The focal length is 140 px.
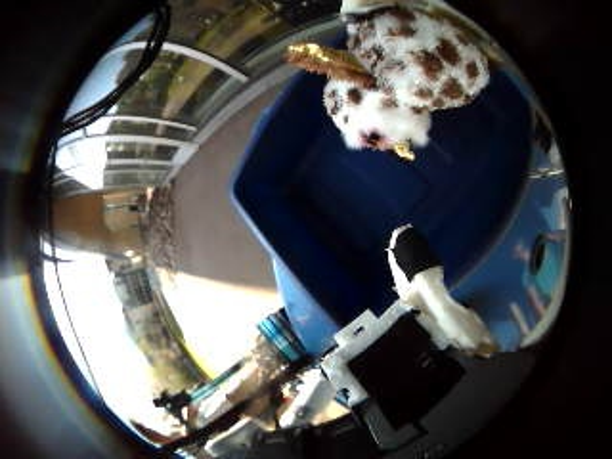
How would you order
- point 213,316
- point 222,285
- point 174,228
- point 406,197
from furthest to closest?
point 174,228, point 213,316, point 222,285, point 406,197

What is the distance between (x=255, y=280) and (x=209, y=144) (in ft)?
6.794

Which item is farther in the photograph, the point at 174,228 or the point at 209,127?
the point at 174,228

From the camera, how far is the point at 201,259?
7.222 ft

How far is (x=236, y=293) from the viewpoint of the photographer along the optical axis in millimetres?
1738

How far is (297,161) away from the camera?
21.4 cm

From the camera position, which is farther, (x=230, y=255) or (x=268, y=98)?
(x=230, y=255)

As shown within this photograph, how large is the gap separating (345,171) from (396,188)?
73 millimetres

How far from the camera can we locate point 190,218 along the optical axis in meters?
2.317

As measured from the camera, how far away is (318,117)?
168 millimetres

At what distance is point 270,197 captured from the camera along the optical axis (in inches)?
8.23

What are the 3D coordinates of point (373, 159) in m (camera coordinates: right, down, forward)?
(0.091, -0.088, 0.172)

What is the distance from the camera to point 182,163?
226.3cm

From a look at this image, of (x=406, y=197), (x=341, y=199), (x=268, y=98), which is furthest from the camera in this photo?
(x=268, y=98)

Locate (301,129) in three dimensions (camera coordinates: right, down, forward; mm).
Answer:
(-5, -128, 170)

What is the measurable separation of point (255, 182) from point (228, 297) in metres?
2.262

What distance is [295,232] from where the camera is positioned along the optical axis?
18.9cm

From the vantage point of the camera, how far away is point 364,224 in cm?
18.8

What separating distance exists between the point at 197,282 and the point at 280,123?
344.2 centimetres

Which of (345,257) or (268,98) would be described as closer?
(345,257)

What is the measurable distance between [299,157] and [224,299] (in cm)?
245.4

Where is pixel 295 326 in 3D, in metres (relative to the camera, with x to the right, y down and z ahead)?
(-0.021, 0.225, 0.288)

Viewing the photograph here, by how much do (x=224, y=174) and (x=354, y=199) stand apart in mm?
1859
